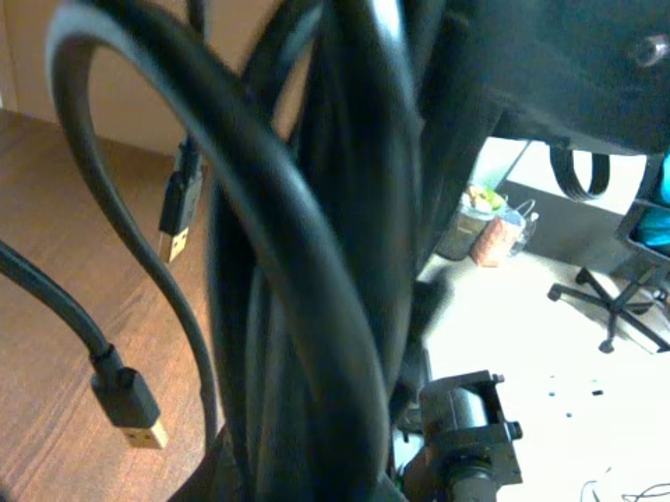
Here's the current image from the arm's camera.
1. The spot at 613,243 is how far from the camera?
284 centimeters.
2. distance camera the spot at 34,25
73 centimeters.
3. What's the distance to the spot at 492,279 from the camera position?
265 centimeters.
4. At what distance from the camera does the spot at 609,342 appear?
247 centimeters.
